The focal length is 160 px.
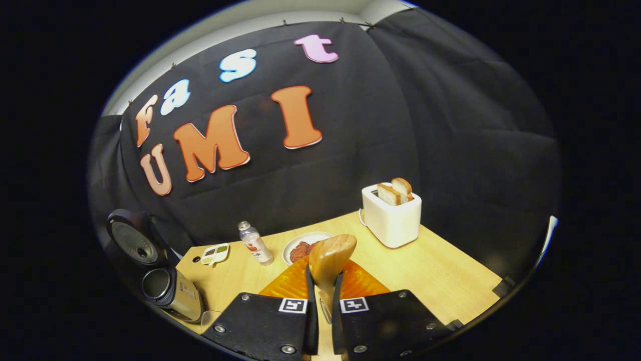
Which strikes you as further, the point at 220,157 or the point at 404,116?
the point at 404,116

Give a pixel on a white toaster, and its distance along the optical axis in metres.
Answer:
[391,220], 0.373 metres

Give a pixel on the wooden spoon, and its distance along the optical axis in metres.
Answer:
(331,254), 0.097 metres

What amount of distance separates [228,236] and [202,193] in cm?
29.1

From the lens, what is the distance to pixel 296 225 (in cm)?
74.0

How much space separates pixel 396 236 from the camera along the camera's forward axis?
1.252ft

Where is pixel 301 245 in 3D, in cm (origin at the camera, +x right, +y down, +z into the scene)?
(-7.4, 25.1, 53.6)

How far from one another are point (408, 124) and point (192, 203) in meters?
1.220

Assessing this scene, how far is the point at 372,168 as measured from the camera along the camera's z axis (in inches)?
28.46

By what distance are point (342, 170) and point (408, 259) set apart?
489 millimetres

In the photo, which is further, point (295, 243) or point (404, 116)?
point (404, 116)

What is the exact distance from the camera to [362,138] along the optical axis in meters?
0.677

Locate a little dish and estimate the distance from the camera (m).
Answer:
(215, 253), 0.556 m

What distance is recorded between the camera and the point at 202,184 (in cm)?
60.9

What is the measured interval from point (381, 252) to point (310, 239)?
26.6 cm

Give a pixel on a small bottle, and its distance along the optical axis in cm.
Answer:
(255,244), 45.0 cm

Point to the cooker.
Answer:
(173, 296)

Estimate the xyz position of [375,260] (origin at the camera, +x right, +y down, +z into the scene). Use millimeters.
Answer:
(149, 243, 387)

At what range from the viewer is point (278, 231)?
73.8 centimetres

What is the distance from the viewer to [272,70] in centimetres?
52.5

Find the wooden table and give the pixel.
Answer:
(440, 281)

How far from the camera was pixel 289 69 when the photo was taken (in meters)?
0.539

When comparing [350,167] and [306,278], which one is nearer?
[306,278]
